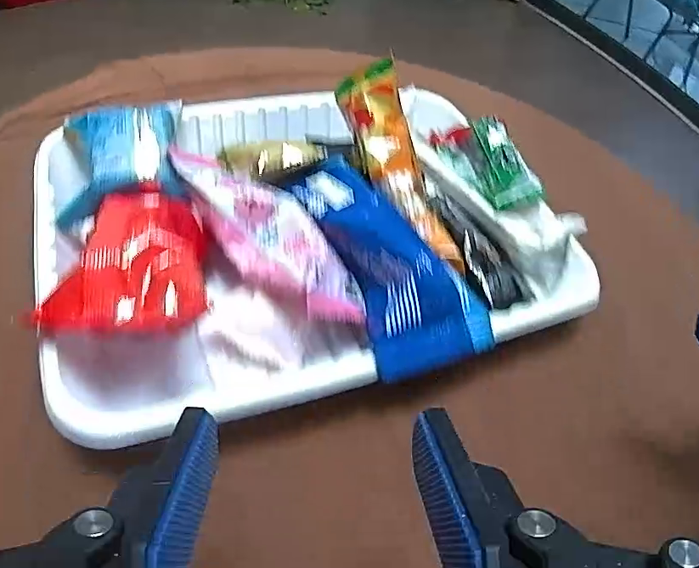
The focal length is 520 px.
(1) For this image, determine the depth of the long blue pack.
Solution: approximately 25.2 centimeters
(2) Point to the white tray.
Solution: (126, 419)
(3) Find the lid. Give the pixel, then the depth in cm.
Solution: I can't see the lid here.
(4) Where in the image do you see the green pack, and how far from the camera (in cm)?
Solution: (504, 162), 33.3 centimeters
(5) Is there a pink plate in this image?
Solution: no
(6) Point to a red bag, then give the depth in cm.
Solution: (133, 263), 20.7 centimeters
